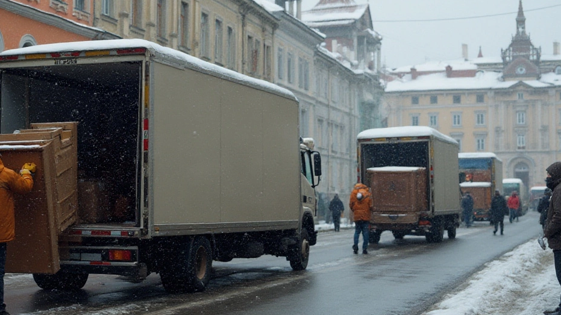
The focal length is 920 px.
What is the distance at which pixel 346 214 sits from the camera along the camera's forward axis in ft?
186

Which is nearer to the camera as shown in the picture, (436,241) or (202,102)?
(202,102)

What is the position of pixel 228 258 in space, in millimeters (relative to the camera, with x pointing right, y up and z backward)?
(-783, -1528, -13939)

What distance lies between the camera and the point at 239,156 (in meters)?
13.3

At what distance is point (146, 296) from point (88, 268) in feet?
4.98

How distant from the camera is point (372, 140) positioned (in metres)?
26.2

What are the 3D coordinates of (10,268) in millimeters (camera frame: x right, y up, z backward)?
(-2952, -1213, -10041)

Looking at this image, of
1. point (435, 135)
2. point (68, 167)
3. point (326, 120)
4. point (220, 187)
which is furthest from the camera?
point (326, 120)

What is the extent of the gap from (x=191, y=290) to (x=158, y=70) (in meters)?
3.11

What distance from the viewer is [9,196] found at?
9.31m

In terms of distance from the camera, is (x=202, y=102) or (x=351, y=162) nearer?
(x=202, y=102)

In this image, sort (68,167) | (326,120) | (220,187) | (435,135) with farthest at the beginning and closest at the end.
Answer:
(326,120), (435,135), (220,187), (68,167)

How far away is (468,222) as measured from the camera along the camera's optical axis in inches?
1714

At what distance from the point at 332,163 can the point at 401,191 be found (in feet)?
127

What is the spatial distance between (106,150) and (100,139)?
0.25 metres

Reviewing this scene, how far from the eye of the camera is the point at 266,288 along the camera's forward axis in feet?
43.5

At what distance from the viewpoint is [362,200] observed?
825 inches

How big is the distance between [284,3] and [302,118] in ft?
23.3

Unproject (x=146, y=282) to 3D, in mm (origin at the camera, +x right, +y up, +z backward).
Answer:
(-2056, -1908, -14100)

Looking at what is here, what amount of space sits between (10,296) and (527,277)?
8649mm

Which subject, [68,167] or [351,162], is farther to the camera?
[351,162]

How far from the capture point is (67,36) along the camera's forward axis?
1172 inches

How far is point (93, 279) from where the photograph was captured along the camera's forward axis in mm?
14554
